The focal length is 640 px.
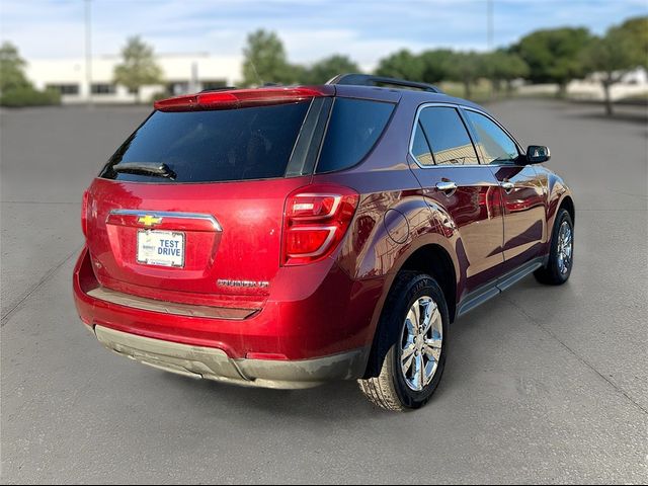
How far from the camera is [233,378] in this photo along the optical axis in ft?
10.1

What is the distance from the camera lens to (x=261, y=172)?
3.03m

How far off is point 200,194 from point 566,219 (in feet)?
14.2

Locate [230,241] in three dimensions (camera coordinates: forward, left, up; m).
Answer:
(2.98, 0.44, 0.01)

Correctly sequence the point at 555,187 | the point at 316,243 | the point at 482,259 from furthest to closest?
the point at 555,187 > the point at 482,259 > the point at 316,243

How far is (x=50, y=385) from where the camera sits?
3.96 meters

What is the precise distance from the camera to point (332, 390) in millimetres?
3822

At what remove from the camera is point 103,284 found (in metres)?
3.52

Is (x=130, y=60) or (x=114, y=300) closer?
(x=114, y=300)

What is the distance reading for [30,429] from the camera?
3.39 m

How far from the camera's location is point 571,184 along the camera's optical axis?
11.8 meters

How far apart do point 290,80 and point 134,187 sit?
225 feet

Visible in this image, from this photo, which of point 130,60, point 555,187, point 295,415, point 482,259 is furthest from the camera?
point 130,60

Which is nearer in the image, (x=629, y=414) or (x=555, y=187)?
(x=629, y=414)

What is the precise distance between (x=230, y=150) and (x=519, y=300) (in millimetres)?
3574

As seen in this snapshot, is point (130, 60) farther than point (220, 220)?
Yes

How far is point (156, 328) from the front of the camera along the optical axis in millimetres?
3154

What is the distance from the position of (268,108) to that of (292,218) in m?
0.69

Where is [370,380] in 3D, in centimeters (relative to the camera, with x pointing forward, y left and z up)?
(338, -24, -73)

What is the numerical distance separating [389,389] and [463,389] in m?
0.73

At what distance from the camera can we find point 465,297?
4188mm

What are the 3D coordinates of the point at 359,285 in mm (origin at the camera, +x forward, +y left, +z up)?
(3045, -172, -201)

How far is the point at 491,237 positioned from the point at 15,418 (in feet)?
10.5
